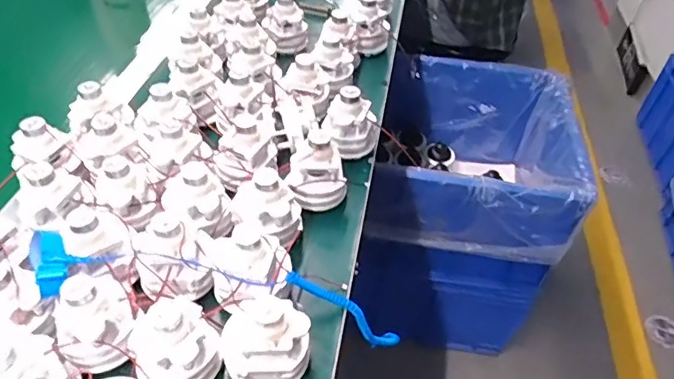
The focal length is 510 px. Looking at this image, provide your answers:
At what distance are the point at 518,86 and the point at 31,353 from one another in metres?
1.141

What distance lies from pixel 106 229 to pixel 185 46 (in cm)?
30.7

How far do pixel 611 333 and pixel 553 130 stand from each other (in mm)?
634

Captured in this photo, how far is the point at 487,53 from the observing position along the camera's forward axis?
59.79 inches

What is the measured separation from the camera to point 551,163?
3.398ft

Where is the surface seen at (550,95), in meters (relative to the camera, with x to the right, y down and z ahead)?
(0.494, -0.217, 1.189)

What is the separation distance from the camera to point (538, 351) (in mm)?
1353

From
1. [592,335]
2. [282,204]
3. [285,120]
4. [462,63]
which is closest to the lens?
[282,204]

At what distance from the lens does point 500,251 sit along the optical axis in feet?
3.252

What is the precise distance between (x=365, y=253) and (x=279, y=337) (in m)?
0.648

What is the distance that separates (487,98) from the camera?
126.1 cm

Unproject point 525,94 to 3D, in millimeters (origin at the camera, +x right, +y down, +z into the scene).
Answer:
(451, -228, 1228)

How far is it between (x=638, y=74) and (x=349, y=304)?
2.554m

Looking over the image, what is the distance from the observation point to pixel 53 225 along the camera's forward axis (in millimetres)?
498

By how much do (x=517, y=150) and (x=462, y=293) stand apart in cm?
42.6

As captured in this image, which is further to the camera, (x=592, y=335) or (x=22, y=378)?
(x=592, y=335)

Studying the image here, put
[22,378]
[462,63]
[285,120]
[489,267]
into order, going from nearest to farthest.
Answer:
[22,378] → [285,120] → [489,267] → [462,63]

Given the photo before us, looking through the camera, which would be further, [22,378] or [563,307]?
[563,307]

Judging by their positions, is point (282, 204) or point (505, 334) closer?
point (282, 204)

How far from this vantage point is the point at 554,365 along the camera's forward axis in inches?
53.24

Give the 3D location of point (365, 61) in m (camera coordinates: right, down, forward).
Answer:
(0.045, -0.202, 0.810)

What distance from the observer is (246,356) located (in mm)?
404

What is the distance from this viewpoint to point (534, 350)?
1.352 metres
